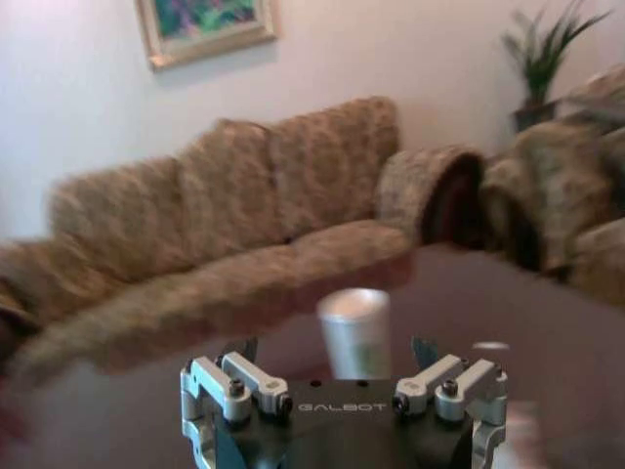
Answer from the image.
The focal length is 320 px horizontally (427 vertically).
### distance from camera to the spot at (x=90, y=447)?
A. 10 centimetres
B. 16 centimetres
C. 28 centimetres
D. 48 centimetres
D

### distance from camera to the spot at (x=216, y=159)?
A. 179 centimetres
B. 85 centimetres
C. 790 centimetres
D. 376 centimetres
A

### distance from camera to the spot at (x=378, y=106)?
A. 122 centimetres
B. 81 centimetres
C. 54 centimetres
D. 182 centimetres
D

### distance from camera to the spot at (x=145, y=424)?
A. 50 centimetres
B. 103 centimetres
A

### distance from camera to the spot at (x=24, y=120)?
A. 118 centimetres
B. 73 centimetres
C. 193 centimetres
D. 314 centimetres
C

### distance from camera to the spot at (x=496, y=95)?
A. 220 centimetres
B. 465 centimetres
A

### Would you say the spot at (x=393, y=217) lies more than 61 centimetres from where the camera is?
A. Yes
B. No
A

